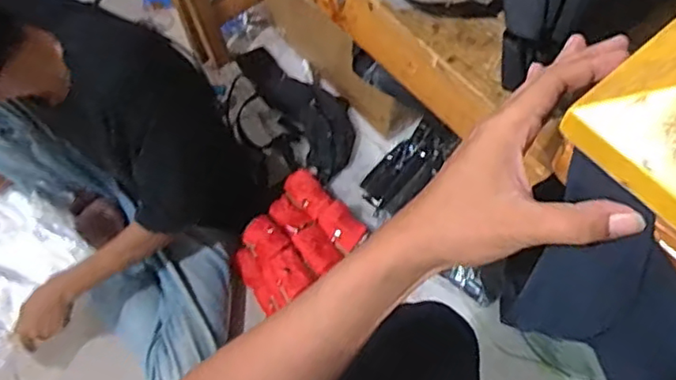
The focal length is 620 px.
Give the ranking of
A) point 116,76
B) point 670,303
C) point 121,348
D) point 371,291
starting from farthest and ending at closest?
1. point 121,348
2. point 116,76
3. point 371,291
4. point 670,303

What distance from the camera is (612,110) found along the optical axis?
0.321m

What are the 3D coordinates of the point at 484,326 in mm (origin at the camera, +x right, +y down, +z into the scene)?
(267, 248, 1118)

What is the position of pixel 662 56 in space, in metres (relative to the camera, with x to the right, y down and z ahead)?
(0.177, -0.073, 0.331)

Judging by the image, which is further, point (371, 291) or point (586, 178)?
point (371, 291)

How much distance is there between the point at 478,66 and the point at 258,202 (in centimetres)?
89.7

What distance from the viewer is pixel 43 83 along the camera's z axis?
0.855 m

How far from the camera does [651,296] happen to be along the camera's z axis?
1.141ft

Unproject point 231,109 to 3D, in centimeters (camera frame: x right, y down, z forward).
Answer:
(-23.9, -18.3, 141.0)

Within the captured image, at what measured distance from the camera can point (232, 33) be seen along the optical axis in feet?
5.101

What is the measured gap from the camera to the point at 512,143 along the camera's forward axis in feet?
1.187

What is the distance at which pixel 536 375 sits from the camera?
1.087 metres

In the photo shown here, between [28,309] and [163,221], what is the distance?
248 mm

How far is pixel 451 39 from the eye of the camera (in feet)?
1.865

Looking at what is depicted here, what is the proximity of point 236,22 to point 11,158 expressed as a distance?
677 mm

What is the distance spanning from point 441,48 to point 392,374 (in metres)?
0.356

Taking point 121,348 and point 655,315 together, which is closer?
point 655,315

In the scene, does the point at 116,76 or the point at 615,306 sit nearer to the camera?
the point at 615,306

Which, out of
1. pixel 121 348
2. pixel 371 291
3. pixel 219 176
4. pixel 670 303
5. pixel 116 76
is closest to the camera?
pixel 670 303

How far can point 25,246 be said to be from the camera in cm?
109.1

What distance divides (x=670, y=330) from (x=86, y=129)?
956mm

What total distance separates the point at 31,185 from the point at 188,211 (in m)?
0.319

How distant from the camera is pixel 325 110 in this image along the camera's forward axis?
126.9cm
